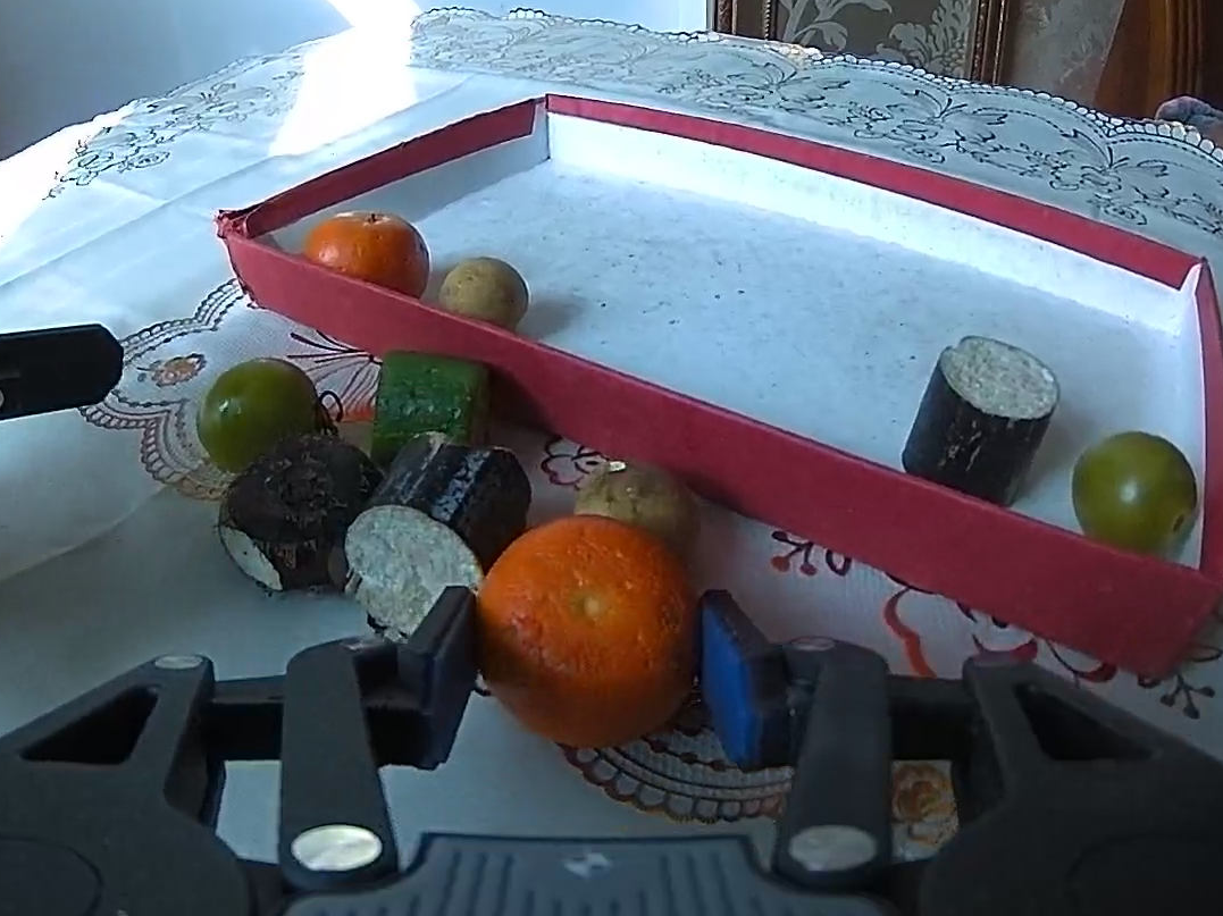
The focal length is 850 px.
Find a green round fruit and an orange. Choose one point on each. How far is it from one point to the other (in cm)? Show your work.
Green round fruit: pixel (1130, 482), depth ≈ 17.3 cm
Orange: pixel (587, 611), depth ≈ 13.0 cm
Offset across the image ≈ 13.2 cm
Depth offset = 17.3 - 13.0 = 4.3 cm
Distance = √(offset across the image² + depth offset²) = √(13.2² + 4.3²) = 13.9 cm
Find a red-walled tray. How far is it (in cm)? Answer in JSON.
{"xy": [852, 262], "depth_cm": 31.8}
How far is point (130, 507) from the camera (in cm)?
21.1
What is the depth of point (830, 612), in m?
0.183
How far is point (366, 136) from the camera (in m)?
0.467
